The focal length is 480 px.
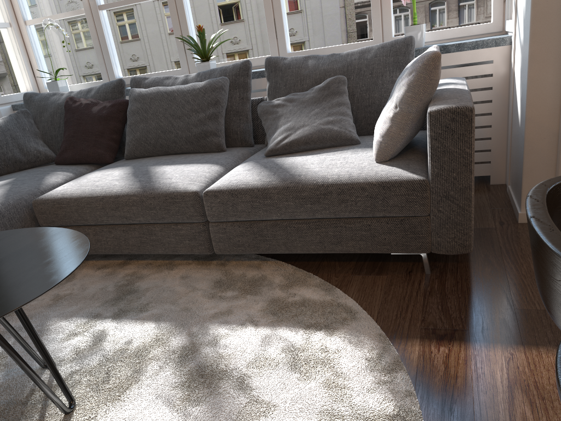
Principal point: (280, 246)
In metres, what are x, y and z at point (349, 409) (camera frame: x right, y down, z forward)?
(0.19, 0.43, 1.29)

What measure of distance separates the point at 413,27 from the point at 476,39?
355mm

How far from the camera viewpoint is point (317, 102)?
247 cm

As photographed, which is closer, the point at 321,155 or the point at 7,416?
the point at 7,416

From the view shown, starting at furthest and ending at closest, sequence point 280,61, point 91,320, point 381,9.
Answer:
1. point 381,9
2. point 280,61
3. point 91,320

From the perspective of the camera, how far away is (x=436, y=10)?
1947 inches

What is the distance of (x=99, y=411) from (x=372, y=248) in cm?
115

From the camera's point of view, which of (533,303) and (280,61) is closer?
(533,303)

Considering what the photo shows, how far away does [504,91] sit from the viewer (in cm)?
266

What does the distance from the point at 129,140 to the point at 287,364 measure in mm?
1889

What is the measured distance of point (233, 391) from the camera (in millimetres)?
1434

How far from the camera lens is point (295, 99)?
2526 millimetres

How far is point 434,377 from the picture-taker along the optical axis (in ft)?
4.54

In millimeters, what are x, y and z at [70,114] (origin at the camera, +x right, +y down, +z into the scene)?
(-1309, -825, 3026)

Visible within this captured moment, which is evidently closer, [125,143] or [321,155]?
[321,155]

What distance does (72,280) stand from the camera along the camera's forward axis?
7.85 ft

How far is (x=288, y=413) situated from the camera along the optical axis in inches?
51.8

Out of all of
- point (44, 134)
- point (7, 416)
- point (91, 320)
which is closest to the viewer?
point (7, 416)

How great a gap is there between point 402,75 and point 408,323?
3.34ft

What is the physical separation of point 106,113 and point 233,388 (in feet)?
7.01

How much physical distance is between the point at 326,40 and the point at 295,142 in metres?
56.4

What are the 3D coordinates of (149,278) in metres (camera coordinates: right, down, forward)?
(-0.62, 0.15, 2.28)

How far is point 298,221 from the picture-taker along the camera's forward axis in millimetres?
2027
